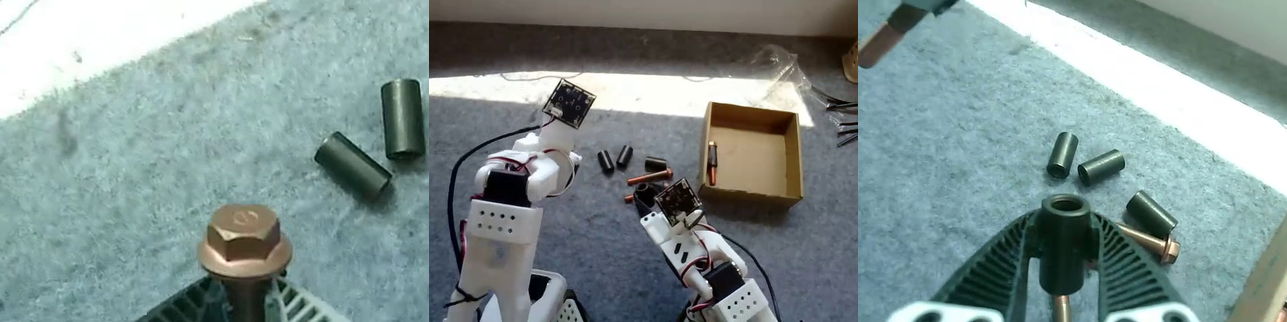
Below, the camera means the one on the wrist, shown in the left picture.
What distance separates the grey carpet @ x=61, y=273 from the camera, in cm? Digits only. 28.2
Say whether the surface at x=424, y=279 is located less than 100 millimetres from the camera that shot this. no
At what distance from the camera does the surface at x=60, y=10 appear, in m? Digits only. 0.321
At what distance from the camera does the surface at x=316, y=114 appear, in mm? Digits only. 260
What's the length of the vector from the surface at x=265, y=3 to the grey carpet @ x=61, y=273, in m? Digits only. 0.179
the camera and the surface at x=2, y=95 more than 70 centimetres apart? no
